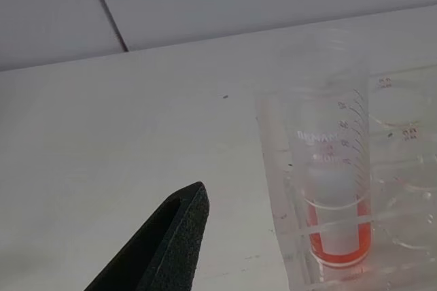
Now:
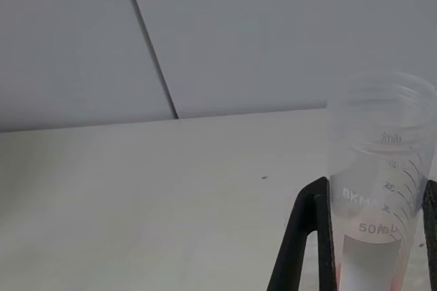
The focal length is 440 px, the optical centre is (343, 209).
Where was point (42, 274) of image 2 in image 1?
[8, 209]
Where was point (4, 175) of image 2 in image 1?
out of view
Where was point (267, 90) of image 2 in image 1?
[218, 13]
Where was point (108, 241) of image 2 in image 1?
[73, 172]
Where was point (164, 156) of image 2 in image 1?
[119, 89]
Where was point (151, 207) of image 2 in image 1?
[114, 137]
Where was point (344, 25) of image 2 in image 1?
out of view
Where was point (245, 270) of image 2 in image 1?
[217, 183]
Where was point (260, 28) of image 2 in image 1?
out of view
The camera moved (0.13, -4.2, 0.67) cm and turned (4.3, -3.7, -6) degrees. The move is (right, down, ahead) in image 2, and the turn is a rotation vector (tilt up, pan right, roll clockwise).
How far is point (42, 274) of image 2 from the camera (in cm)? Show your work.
Same point in image 1: (8, 209)
Lens distortion: small
Without the rotation = (8, 209) rotated by (-4.3, 3.7, 6) degrees = (51, 209)
Disparity in y = 209 - 274 = -65 px
Pixels from centre = 209 - 209 = 0 px
Depth = (focal length * move down - pixels from centre * move ahead) / disparity = (440 * (-4.2) - 0 * 0.67) / (-65) = (-1848 - 0) / (-65) = -1848 / (-65) = 28.4 cm
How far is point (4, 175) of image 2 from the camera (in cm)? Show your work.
Same point in image 1: out of view, so can't triangulate
Estimated depth ≈ 33.9 cm
